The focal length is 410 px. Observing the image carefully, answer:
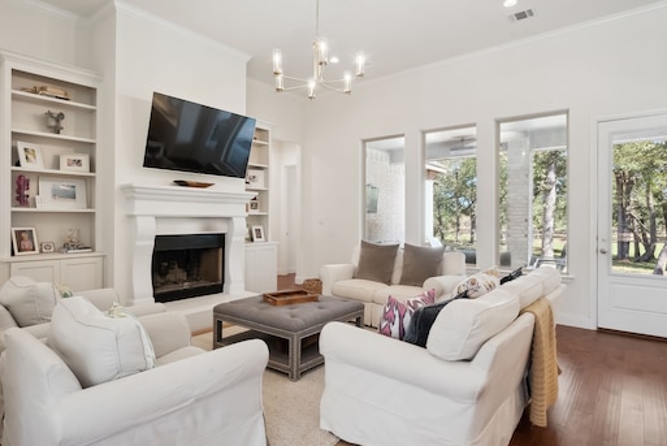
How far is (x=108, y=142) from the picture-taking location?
4155mm

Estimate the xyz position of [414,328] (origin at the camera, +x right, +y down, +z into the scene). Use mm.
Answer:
(399, 523, 2060)

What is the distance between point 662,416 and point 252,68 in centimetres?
551

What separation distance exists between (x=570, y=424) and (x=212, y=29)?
4809 millimetres

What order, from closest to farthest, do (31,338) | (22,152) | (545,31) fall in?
1. (31,338)
2. (22,152)
3. (545,31)

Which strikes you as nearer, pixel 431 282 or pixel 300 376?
pixel 300 376

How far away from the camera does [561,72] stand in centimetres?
458

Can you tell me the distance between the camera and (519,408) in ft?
8.02

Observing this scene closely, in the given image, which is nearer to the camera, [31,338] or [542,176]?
[31,338]

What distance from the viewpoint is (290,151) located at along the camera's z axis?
8.28 m

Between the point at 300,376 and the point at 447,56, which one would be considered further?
the point at 447,56

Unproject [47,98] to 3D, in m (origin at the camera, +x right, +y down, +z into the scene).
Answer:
(-2.83, -1.23, 3.93)

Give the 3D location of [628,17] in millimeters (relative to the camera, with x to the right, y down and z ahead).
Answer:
(2972, -2074, 4176)

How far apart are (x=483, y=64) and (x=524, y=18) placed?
2.73ft

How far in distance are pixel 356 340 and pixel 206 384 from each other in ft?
2.48

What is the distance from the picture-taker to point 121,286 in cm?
415

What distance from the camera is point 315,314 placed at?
3.14 m

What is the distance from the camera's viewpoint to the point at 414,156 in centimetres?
571

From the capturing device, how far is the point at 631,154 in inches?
168

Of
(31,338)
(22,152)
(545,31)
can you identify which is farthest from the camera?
(545,31)

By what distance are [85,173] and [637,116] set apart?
5655 millimetres

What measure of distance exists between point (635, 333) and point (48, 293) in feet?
16.9

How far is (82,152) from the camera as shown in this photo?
14.4ft
